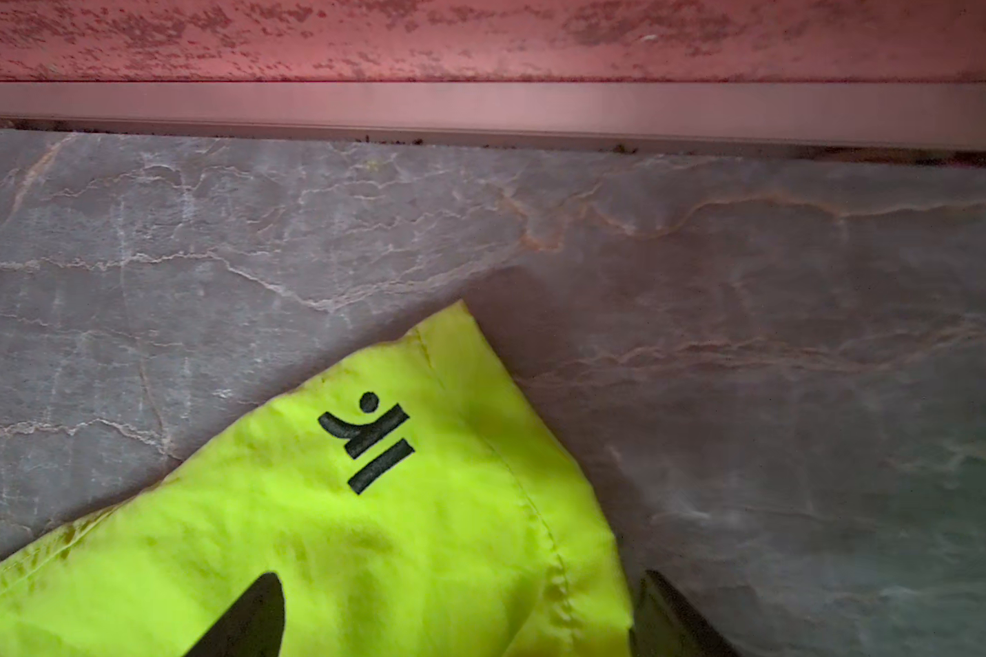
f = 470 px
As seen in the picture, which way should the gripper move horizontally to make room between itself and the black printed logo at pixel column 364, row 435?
Right.
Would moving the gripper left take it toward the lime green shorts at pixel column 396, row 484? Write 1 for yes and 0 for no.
1
